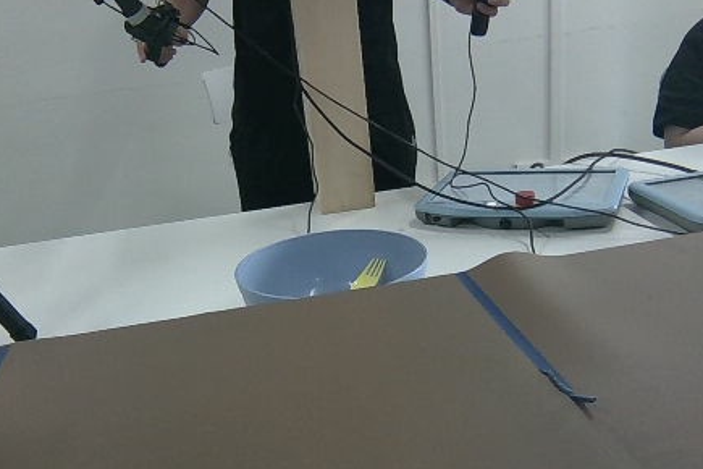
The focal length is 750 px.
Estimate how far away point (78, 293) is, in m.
1.025
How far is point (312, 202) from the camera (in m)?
1.288
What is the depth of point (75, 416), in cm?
51.3
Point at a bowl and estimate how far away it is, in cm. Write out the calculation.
Position in the image: (307, 266)
Edge pixels: (234, 276), (423, 249)
Apparent span = √((423 − 234)² + (276 − 249)²) = 191 px
Actual span ≈ 19.5 cm
Distance from the camera = focal length × actual span ÷ apparent span = 750 × 19.5 ÷ 191 = 76.6 cm
